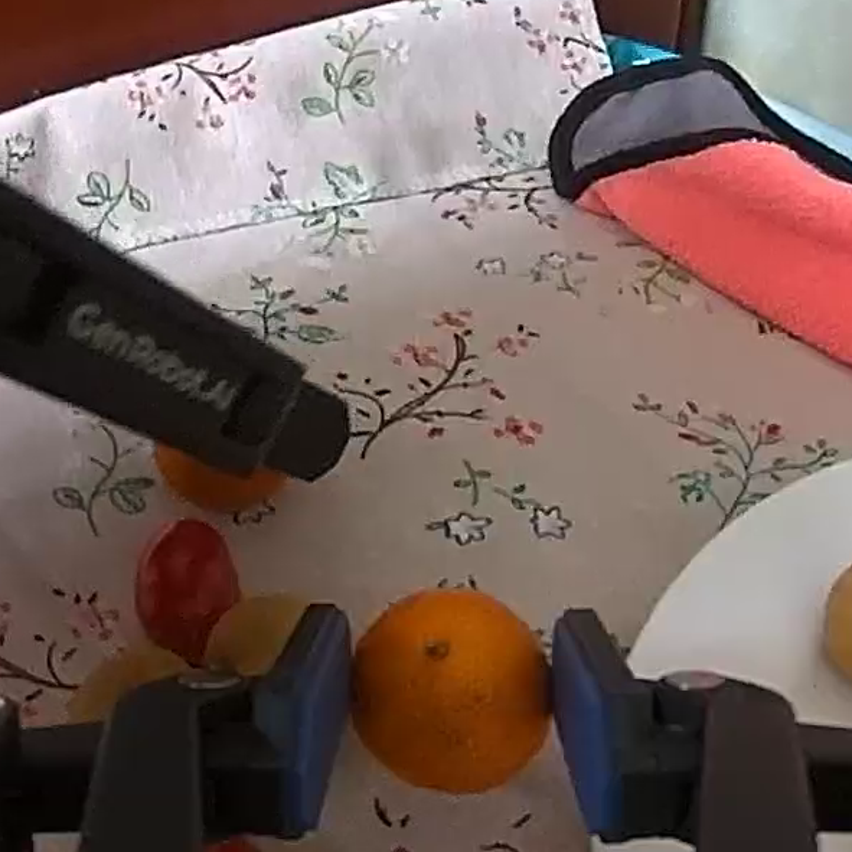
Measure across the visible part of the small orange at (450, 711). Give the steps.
Actual size ≈ 2.7 cm
Opposite edges: (450, 590), (450, 792)
Apparent size = 792 − 590 = 202 px
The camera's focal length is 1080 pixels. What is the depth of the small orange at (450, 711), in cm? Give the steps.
Depth = focal length × actual size ÷ apparent size = 1080 × 2.7 ÷ 202 = 14.4 cm
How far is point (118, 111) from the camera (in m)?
0.320
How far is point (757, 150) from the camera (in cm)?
28.6
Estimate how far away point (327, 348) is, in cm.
27.9
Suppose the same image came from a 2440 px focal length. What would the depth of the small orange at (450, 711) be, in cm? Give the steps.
Depth = focal length × actual size ÷ apparent size = 2440 × 2.7 ÷ 202 = 32.6 cm
